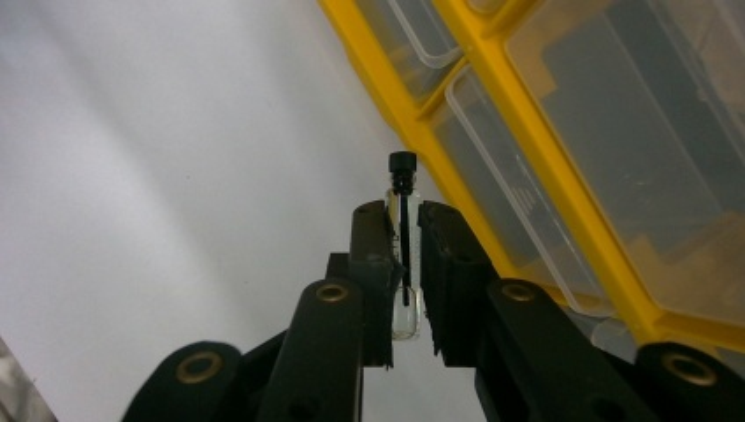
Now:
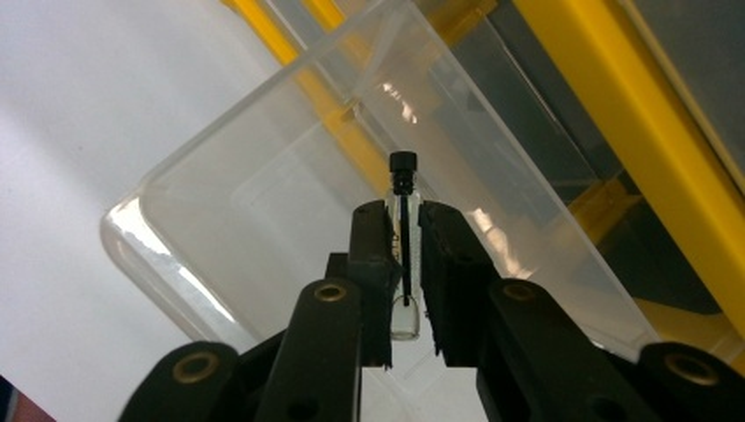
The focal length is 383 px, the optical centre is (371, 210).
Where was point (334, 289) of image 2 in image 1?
on the gripper
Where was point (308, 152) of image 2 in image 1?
hidden
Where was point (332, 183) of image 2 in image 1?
hidden
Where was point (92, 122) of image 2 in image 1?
[260, 259]
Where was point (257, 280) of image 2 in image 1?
out of view
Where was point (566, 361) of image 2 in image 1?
on the gripper
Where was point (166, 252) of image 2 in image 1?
hidden
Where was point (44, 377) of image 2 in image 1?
out of view
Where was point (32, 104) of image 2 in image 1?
[208, 236]
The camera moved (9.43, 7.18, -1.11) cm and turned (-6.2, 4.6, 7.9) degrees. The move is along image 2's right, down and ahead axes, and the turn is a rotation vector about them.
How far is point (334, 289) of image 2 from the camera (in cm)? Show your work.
Match in image 1: it moves with the camera, so can't triangulate
Estimated depth: about 7.3 cm
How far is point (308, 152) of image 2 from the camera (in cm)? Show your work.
Match in image 1: hidden, so can't triangulate
Estimated depth: about 27.0 cm
